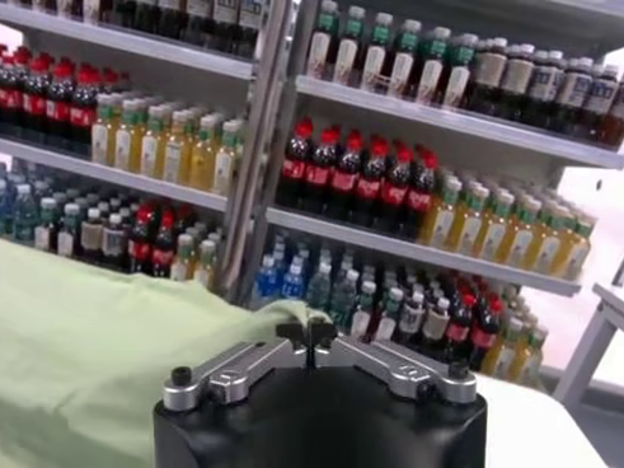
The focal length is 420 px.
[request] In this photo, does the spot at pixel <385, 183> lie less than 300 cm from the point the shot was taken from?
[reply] yep
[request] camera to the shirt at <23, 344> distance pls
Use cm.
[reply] 33.2
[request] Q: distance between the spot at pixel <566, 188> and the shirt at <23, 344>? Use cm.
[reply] 158.1
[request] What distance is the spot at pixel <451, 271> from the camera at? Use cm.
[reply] 138.3
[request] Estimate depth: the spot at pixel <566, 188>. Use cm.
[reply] 145.0
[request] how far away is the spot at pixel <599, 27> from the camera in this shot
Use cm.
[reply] 114.6
